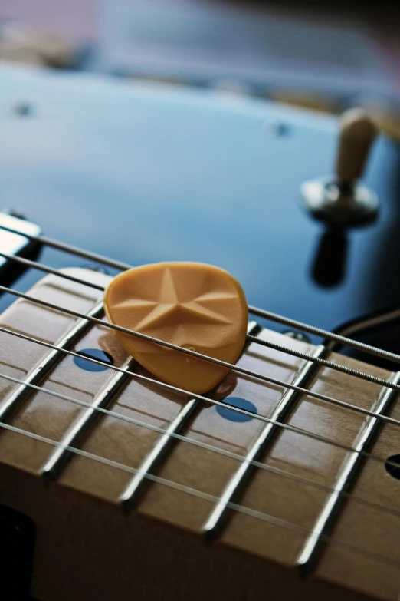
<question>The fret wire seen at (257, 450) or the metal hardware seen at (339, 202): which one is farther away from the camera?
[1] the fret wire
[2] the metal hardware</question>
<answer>2</answer>
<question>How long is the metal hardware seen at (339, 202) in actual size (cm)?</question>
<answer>2.1cm</answer>
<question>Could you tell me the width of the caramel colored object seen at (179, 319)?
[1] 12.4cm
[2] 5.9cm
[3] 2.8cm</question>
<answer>3</answer>
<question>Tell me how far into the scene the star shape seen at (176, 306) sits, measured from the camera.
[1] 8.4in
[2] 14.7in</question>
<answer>1</answer>
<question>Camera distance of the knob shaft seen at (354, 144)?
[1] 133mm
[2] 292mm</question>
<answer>2</answer>
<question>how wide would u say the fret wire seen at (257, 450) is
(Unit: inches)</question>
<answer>0.1in</answer>
